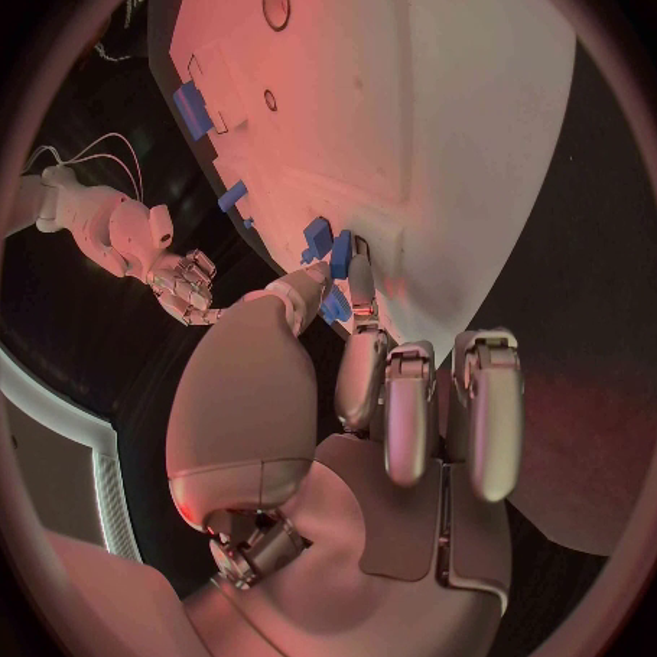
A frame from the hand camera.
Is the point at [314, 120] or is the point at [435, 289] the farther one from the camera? the point at [435, 289]
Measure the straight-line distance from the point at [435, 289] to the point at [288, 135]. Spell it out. twelve centimetres
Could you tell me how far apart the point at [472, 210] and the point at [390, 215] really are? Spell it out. five centimetres
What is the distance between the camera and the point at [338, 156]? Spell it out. nine centimetres
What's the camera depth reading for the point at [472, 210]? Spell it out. six centimetres
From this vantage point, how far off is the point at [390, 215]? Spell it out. ten centimetres
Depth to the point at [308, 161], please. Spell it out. eleven centimetres
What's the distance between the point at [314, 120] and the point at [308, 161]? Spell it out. three centimetres
